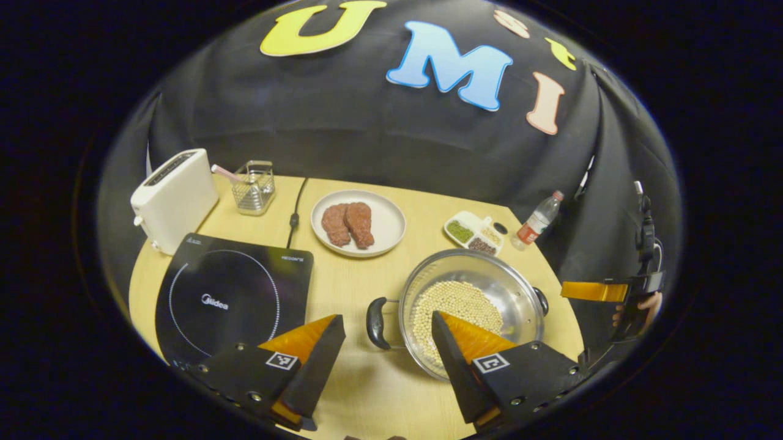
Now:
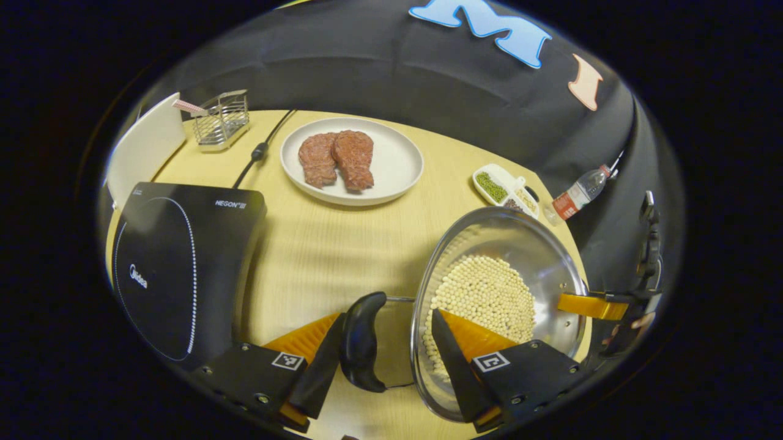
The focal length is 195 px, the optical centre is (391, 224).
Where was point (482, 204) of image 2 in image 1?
[451, 246]
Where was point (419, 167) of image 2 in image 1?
[403, 226]
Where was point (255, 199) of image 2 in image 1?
[308, 256]
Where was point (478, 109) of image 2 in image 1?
[448, 165]
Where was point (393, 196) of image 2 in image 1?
[388, 249]
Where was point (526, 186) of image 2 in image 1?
[494, 222]
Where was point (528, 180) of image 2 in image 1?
[495, 217]
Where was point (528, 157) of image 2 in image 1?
[497, 195]
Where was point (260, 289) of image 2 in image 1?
[313, 309]
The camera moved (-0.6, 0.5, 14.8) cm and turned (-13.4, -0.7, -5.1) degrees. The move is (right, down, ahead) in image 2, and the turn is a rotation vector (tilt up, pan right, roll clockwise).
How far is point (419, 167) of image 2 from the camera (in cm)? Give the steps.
Same point in image 1: (403, 226)
Lens distortion: too large to triangulate
Estimated depth ≈ 28.3 cm
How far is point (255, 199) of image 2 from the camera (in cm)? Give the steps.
Same point in image 1: (308, 256)
Lens distortion: too large to triangulate
Estimated depth ≈ 14.6 cm
